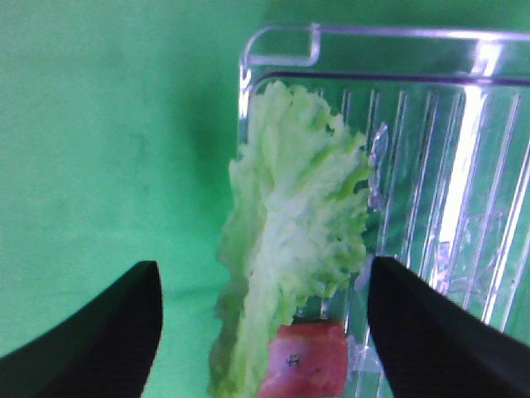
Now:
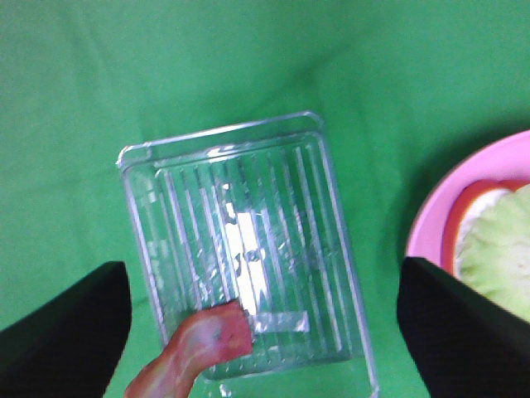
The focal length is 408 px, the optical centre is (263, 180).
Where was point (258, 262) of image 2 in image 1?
hidden
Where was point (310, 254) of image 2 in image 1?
[479, 279]
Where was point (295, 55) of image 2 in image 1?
out of view
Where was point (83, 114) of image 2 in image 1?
out of view
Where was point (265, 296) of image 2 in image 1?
hidden
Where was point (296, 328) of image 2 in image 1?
hidden
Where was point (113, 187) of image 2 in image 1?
[181, 93]
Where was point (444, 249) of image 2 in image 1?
out of view
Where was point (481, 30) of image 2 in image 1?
out of view
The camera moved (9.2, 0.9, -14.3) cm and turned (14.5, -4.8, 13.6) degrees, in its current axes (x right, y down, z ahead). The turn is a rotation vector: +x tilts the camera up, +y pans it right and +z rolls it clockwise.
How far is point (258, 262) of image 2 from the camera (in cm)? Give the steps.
In image 1: hidden, so can't triangulate
Depth by eye: about 31.1 cm
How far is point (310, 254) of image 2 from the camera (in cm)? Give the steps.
In image 1: (479, 279)
Lens distortion: small
With the camera's turn undone = (479, 279) rotated by (-14.5, 4.8, -13.6) degrees = (579, 337)
Disparity in x = 579 - 310 = 269 px
Pixels from centre = 579 - 263 = 316 px
Depth = (focal length * move right - pixels from centre * move ahead) / disparity = (408 * 9.2 - 316 * (-14.3)) / 269 = (3753.6 - (-4518.8)) / 269 = 8272.4 / 269 = 30.8 cm
